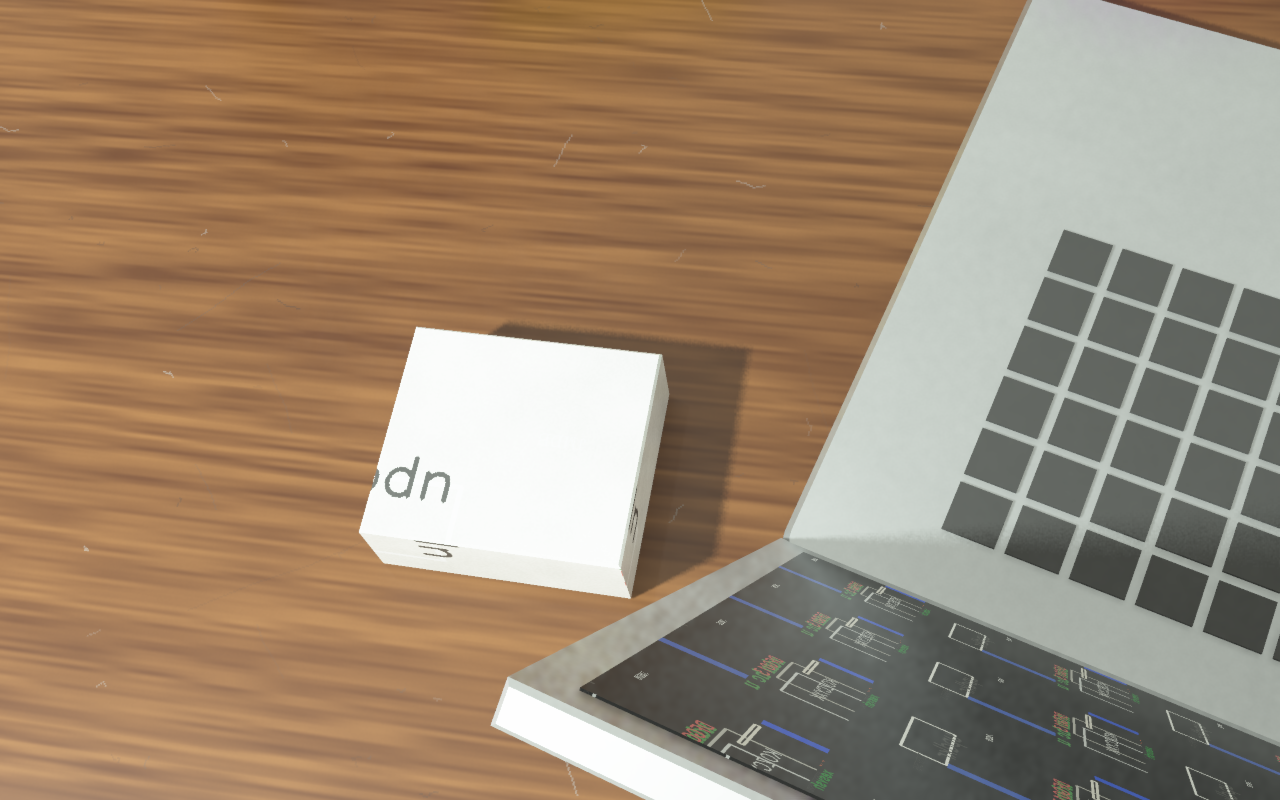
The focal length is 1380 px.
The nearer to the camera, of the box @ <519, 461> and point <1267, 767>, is point <1267, 767>.
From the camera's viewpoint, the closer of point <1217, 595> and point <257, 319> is point <1217, 595>.
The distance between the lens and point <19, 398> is forty-seven centimetres.
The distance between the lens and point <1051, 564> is forty centimetres.
